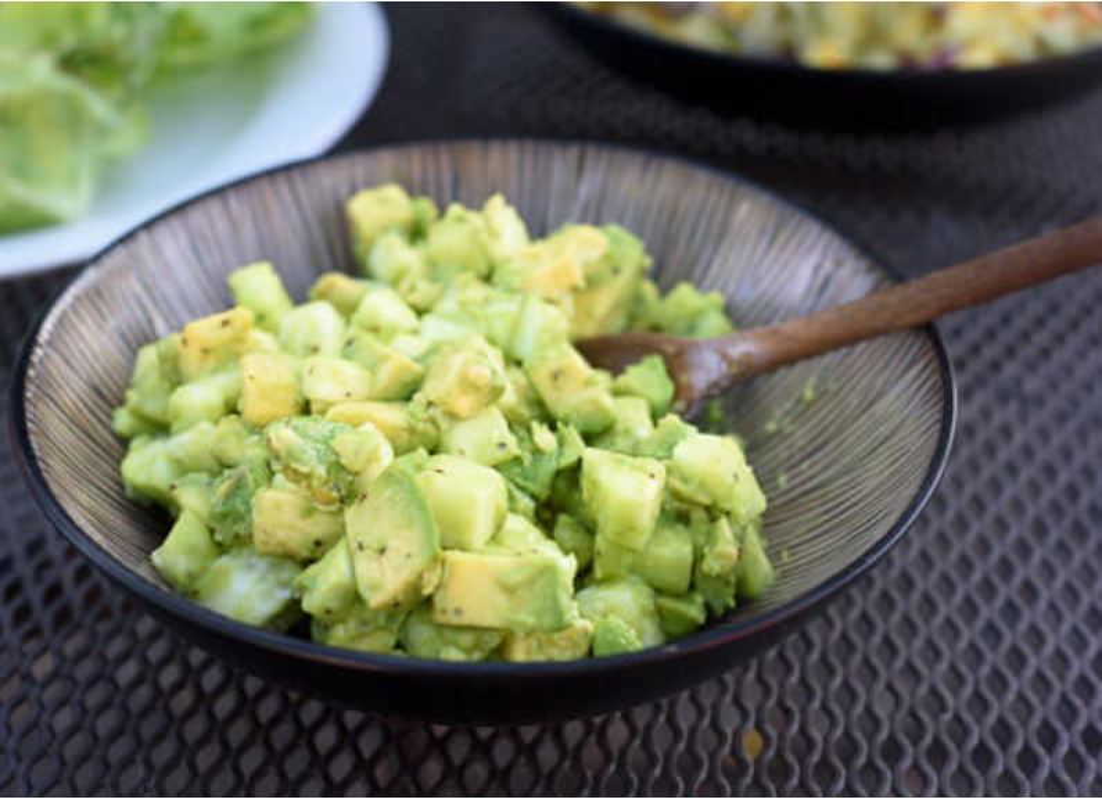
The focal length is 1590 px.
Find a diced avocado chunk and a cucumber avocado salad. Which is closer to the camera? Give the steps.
Diced avocado chunk: pixel (505, 593), depth ≈ 26.2 cm
Cucumber avocado salad: pixel (447, 451), depth ≈ 29.2 cm
Depths: 26.2 < 29.2
Closer: diced avocado chunk
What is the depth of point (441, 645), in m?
0.268
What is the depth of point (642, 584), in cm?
28.7
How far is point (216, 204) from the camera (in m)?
0.345
